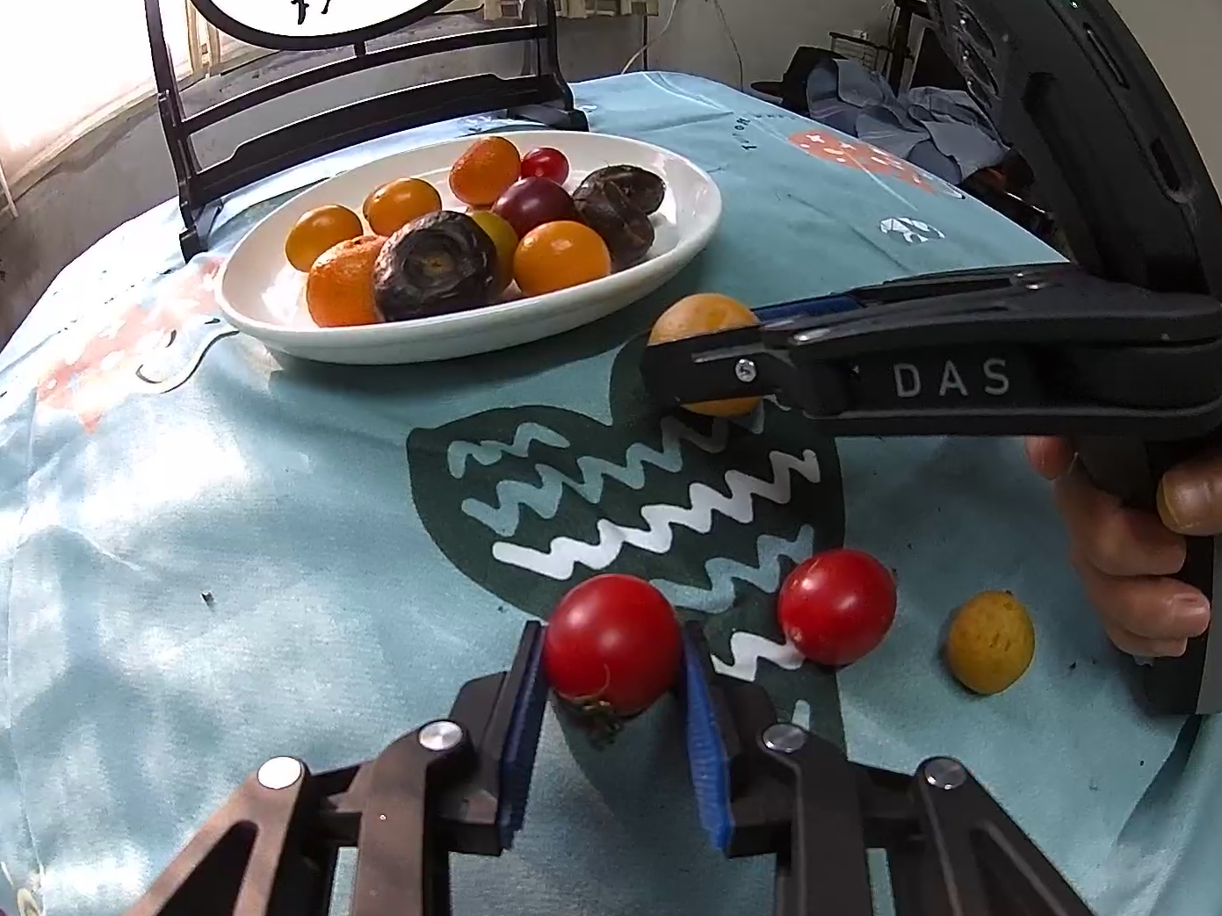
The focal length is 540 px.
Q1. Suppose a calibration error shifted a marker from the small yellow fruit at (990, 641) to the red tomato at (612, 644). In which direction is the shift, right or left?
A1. Left.

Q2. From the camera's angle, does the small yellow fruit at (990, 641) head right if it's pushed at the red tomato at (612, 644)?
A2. No.

